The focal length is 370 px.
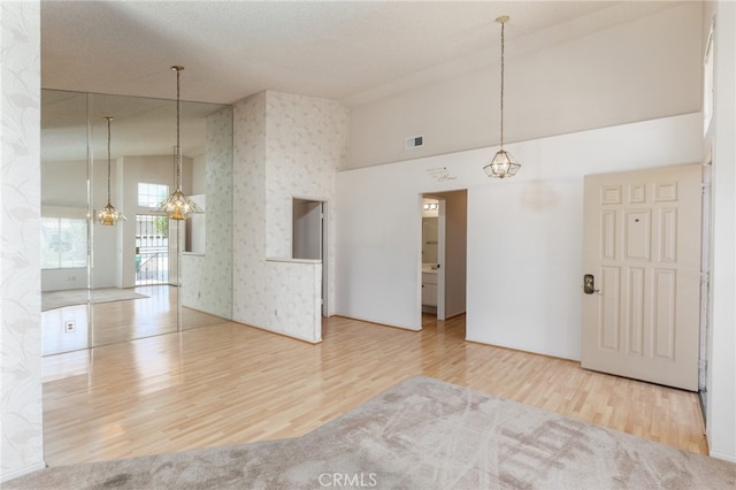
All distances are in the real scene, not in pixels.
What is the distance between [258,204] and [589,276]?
4.91 metres

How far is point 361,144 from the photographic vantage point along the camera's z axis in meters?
7.01

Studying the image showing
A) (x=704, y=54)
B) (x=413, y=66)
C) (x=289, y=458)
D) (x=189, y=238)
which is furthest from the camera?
(x=189, y=238)

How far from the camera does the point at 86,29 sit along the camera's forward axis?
404 centimetres

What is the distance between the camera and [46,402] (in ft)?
11.0

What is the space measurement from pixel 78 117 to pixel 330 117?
3807 millimetres

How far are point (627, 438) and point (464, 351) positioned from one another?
7.40 ft

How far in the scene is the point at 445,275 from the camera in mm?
6617

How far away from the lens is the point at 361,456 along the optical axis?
8.21ft

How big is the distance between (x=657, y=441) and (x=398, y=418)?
6.26 ft

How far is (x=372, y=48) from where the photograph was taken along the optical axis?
4.74 meters

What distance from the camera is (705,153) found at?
3.39m

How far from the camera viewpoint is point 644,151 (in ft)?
12.9

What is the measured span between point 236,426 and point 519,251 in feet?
12.7

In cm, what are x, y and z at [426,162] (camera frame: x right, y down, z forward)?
(91, -128, 574)

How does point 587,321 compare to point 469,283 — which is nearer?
point 587,321

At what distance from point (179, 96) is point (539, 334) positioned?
6.59m

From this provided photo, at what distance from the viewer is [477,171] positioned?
520 cm

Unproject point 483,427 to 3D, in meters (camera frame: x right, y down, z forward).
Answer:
(0.90, 1.42, 2.88)

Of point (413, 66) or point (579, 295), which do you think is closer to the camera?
point (579, 295)

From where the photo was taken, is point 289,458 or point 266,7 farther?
point 266,7

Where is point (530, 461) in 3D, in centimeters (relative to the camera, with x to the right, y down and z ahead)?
(108, 144, 244)

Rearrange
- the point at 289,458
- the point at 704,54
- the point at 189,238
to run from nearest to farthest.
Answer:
the point at 289,458 → the point at 704,54 → the point at 189,238
